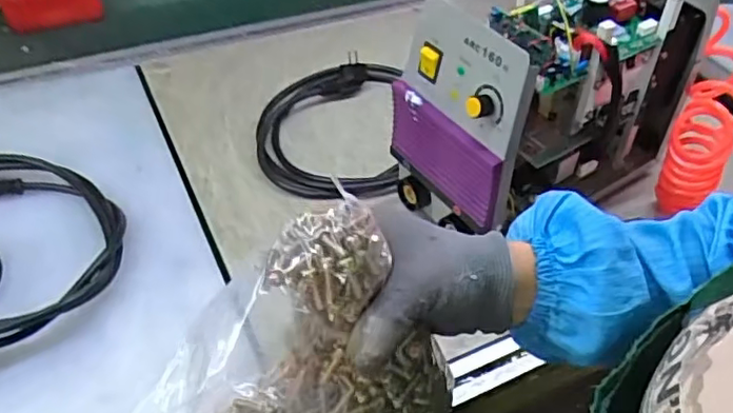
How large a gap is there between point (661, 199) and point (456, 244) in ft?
1.47

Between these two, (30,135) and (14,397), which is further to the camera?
(30,135)

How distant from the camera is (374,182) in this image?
73.5 centimetres

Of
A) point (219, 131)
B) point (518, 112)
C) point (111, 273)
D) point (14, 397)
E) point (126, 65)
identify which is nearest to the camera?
point (518, 112)

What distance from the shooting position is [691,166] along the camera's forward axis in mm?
631

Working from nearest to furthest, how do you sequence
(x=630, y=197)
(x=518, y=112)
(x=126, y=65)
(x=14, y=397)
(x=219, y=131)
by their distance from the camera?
(x=518, y=112), (x=14, y=397), (x=630, y=197), (x=219, y=131), (x=126, y=65)

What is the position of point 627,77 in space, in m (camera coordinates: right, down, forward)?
(0.268, -0.132, 0.634)

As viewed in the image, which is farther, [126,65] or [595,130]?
[126,65]

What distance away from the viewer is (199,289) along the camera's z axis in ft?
2.16

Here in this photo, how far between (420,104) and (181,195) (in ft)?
0.99

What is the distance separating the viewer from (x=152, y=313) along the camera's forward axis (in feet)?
2.11

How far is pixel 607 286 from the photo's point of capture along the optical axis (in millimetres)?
336

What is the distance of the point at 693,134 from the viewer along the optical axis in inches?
25.83

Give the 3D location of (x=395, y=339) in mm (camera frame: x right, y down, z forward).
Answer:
(16, 69, 326)

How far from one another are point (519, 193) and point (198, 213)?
1.157 feet

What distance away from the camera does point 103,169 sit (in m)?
0.81

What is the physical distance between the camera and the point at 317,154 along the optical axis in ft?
2.56

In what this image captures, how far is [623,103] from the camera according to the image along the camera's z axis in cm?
66.0

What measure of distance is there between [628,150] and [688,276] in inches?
15.95

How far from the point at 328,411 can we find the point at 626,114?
0.49 m

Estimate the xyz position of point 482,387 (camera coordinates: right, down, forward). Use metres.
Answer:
(0.105, 0.162, 0.556)

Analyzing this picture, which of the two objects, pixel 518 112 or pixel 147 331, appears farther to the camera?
pixel 147 331

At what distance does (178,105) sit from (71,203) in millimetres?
207
